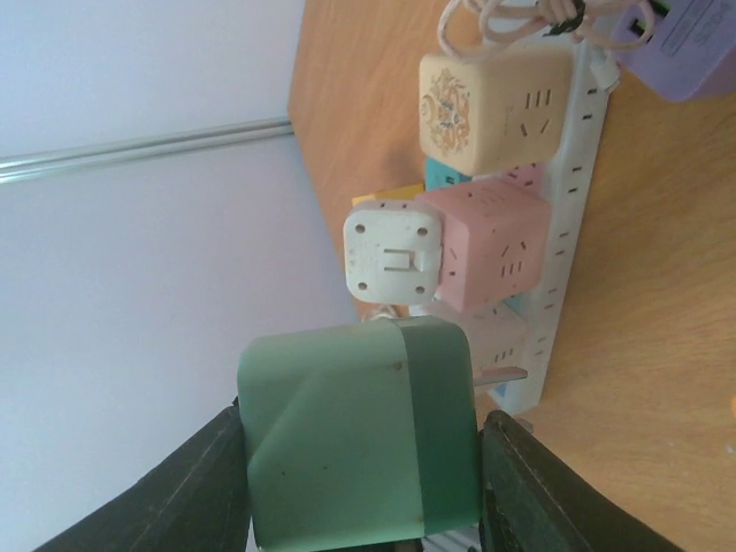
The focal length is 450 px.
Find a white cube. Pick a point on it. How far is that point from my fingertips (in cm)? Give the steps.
Where the fingertips would meet: at (367, 433), depth ~ 9.5 cm
White cube: at (395, 255), depth ~ 26.7 cm
Forward = object depth - fingertip depth = 26.7 - 9.5 = 17.2 cm
Right of the fingertips ~ 1.7 cm
Down from the fingertips ~ -4.4 cm
Straight-line distance = sqrt(forward**2 + right**2 + down**2) = sqrt(17.2**2 + 1.7**2 + (-4.4)**2) = 17.8 cm
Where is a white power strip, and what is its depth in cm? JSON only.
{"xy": [568, 219], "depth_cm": 27.0}
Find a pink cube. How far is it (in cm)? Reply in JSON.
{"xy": [489, 247], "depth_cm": 25.2}
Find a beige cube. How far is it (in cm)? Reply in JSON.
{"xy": [489, 108], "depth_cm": 21.0}
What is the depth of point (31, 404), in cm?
64.0
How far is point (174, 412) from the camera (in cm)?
68.9
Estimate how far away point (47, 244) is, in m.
0.707
